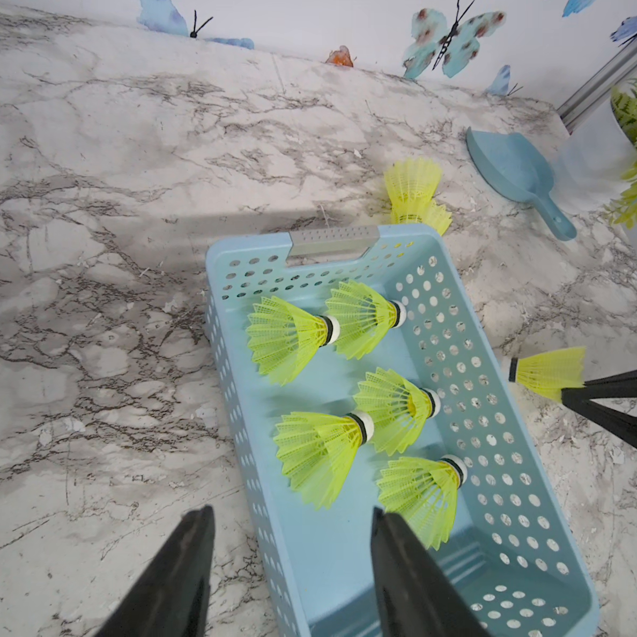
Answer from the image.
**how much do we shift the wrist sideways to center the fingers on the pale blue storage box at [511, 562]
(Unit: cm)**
17.6 cm right.

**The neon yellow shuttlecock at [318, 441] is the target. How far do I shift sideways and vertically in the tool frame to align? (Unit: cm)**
2.1 cm right / 10.2 cm down.

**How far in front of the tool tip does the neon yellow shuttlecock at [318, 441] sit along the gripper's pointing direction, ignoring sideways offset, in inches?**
5.3 in.

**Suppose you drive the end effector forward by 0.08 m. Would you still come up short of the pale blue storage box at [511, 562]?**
Yes.

